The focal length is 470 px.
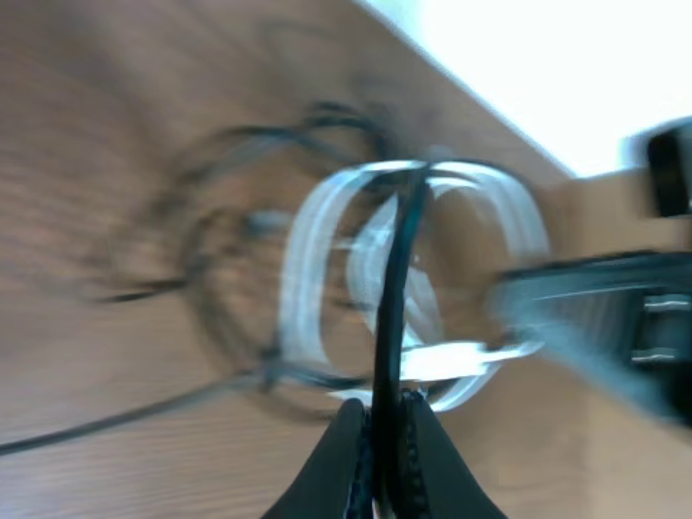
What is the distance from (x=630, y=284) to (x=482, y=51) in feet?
1.683

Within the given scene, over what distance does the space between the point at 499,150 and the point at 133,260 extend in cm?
59.5

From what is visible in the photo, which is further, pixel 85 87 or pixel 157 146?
pixel 157 146

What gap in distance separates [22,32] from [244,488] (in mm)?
337

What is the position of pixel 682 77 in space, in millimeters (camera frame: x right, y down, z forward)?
(473, -257, 614)

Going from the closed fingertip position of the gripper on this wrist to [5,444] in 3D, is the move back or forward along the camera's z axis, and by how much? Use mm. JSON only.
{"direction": "forward", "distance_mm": 172}

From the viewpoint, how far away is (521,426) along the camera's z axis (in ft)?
2.276

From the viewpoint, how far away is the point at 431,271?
0.567m

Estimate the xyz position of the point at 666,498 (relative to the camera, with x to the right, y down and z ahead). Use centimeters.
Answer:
(56.9, 42.4, 77.5)

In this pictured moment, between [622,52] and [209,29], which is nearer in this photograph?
[209,29]

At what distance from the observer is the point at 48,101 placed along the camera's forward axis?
11.74 inches

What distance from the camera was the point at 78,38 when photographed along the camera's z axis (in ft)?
1.032

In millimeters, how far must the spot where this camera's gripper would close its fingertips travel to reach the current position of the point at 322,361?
342

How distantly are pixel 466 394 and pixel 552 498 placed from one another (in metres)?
0.327

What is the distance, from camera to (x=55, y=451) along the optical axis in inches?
11.13

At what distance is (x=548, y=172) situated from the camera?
2.885 feet

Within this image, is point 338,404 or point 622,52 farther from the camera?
point 622,52

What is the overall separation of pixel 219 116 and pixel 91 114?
0.094m

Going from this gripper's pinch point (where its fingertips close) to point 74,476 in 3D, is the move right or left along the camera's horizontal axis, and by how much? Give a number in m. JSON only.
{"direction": "left", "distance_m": 0.167}

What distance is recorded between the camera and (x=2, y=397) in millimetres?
268

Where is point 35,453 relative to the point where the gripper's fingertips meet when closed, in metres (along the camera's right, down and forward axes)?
(-0.181, 0.075, 0.181)

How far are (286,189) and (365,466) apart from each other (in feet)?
1.199

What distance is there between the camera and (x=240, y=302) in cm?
37.7

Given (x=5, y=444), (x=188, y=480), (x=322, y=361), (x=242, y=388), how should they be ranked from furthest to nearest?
(x=322, y=361)
(x=242, y=388)
(x=188, y=480)
(x=5, y=444)

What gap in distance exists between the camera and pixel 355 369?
459 mm

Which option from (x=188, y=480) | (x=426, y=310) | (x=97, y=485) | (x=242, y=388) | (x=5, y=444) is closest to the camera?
(x=5, y=444)

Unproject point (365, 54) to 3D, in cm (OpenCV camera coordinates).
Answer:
(2.2, -22.8, 51.8)
